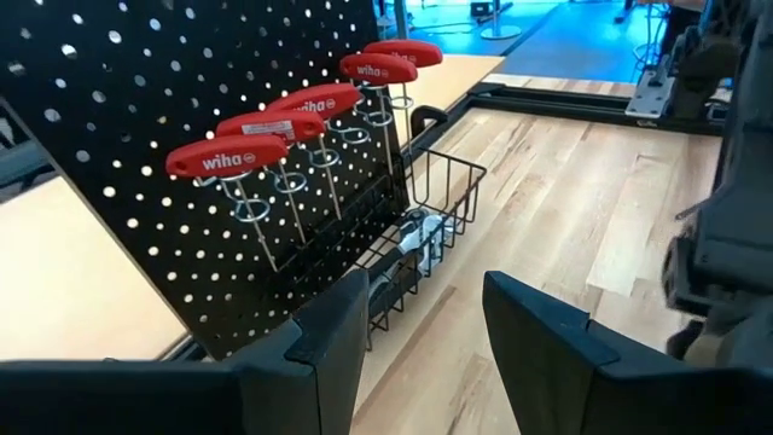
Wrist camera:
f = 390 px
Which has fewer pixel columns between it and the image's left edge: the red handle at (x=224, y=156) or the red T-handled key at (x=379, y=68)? The red handle
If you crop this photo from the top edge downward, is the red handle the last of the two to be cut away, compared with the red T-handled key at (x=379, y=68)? Yes
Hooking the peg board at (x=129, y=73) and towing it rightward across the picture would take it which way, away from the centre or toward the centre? Toward the centre
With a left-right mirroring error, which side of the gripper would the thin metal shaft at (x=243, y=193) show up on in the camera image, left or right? Right
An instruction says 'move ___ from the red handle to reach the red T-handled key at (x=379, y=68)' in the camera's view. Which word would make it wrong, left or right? Left
